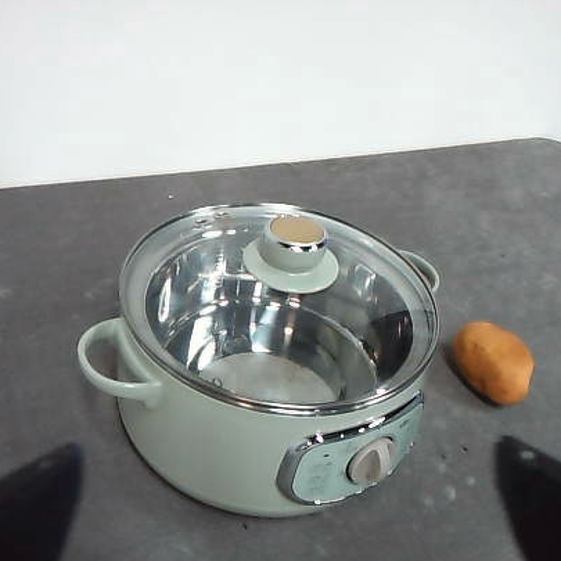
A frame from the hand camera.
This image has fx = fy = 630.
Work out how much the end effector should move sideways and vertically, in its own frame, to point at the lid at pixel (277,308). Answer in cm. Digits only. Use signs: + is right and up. [-1.1, -10.8]
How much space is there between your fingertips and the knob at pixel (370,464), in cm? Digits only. 30.7
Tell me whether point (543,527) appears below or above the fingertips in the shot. below
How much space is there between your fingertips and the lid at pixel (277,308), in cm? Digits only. 44.6
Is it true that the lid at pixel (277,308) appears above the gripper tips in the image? yes
